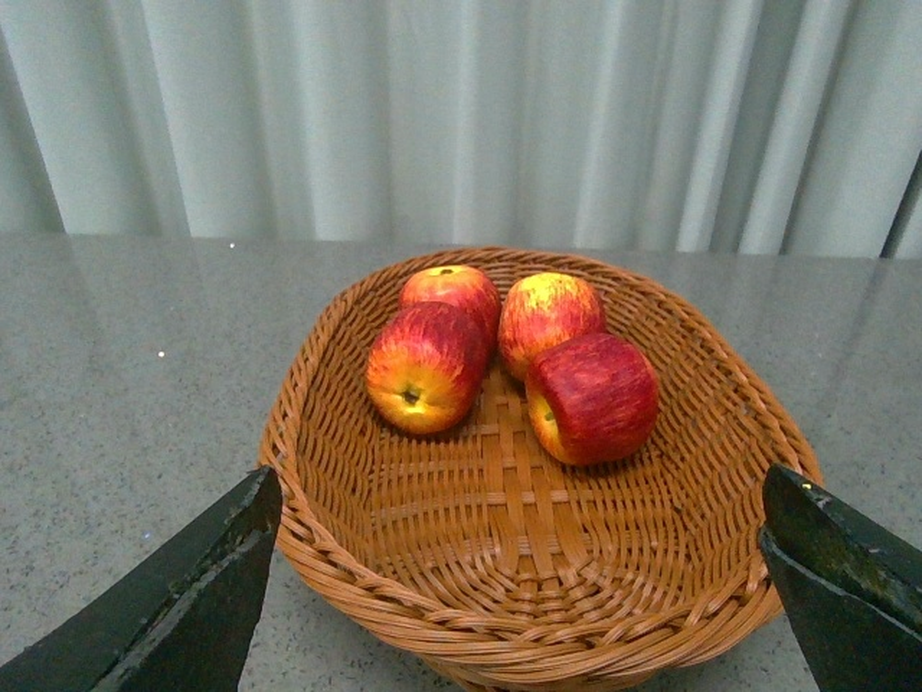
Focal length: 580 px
- gripper advance to level with the apple basket near 476,635: 2.7 centimetres
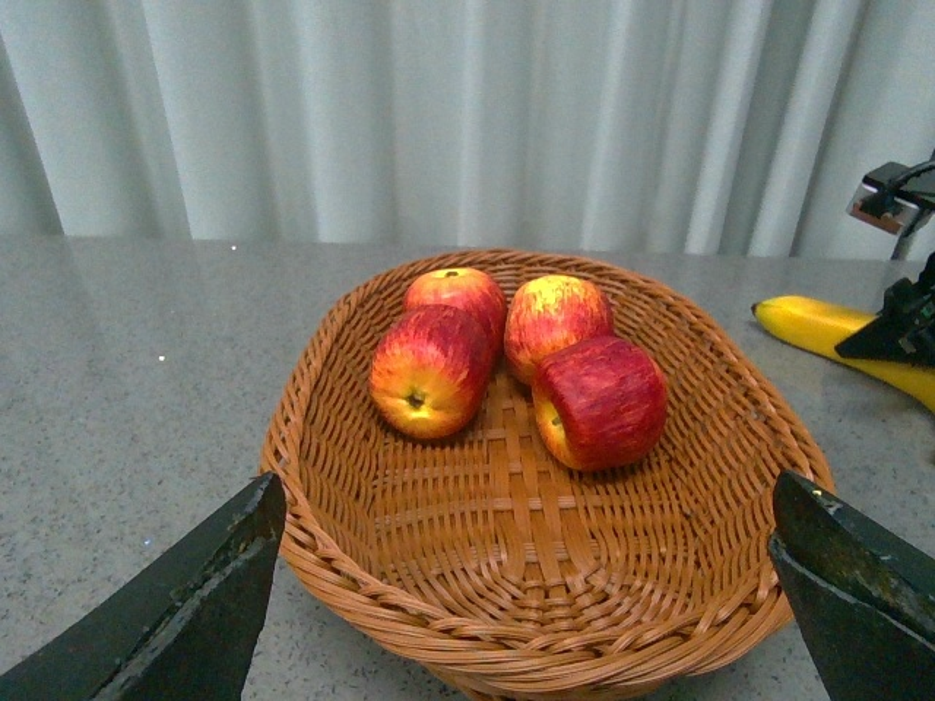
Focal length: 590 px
- gripper advance to level with the apple basket near 439,621: 3.3 centimetres
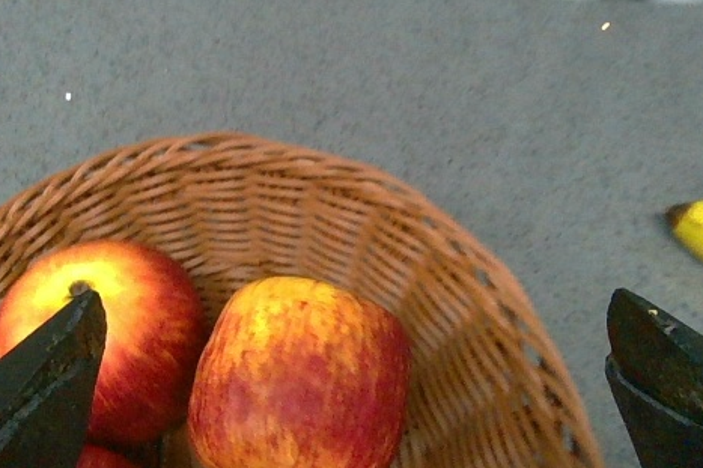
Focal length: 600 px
- gripper advance to level with the apple near 301,382: 4.4 centimetres
